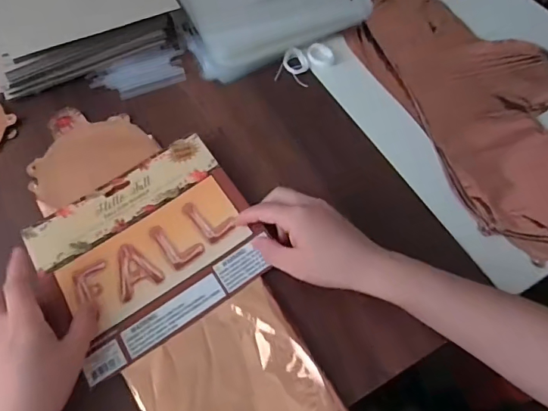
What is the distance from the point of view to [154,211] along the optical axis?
43.1cm

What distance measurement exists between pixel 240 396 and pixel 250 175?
199mm

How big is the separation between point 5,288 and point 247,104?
301 millimetres

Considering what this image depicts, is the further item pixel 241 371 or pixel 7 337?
pixel 241 371

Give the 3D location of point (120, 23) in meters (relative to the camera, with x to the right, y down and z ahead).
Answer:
(-0.182, -0.216, 0.498)

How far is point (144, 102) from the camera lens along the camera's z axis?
500mm

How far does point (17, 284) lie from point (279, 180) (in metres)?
0.25

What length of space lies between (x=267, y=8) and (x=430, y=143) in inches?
10.09

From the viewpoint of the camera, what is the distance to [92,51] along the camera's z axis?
50.0 cm

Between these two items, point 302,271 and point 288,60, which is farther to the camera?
point 288,60

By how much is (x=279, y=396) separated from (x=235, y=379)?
0.04m

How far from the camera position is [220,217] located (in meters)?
0.43

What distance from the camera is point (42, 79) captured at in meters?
0.49

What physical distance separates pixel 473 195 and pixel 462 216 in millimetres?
26

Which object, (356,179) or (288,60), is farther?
(288,60)

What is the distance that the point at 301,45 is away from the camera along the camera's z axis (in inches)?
21.12

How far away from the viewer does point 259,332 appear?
0.39 metres

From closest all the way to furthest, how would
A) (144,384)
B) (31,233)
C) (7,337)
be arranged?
(7,337) < (144,384) < (31,233)

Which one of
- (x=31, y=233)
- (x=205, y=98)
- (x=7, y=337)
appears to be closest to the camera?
(x=7, y=337)

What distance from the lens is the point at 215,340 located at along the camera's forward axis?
385mm

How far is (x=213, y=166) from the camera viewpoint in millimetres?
446

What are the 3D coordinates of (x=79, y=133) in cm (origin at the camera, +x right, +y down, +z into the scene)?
(-21.3, -7.9, 47.3)

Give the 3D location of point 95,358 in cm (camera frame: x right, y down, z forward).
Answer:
(-14.6, 12.2, 37.4)
